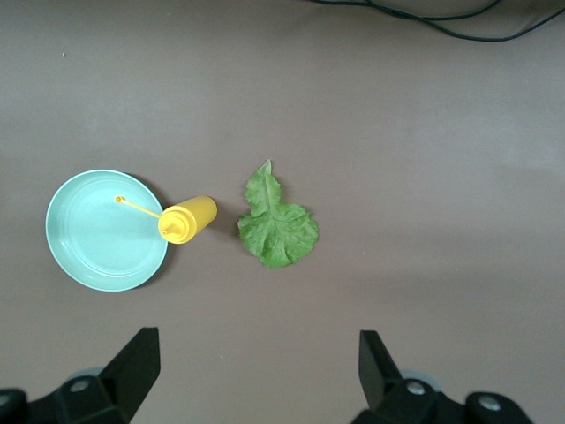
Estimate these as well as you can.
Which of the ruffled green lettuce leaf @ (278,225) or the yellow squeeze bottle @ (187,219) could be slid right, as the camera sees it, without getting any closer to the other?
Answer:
The ruffled green lettuce leaf
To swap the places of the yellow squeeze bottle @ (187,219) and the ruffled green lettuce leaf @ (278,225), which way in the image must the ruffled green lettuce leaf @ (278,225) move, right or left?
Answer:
Left
